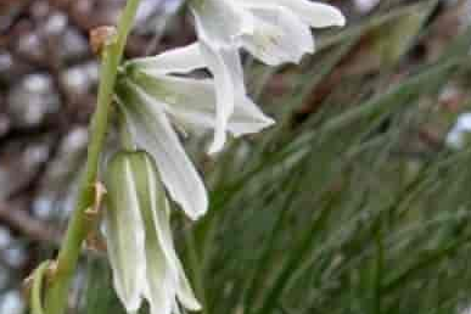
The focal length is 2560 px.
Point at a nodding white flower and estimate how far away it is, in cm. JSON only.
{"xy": [261, 13], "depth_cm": 41.8}
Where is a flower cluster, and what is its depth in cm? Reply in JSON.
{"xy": [195, 110], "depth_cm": 41.5}
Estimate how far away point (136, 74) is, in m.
0.413
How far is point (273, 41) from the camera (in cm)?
41.7
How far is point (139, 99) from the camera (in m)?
0.413
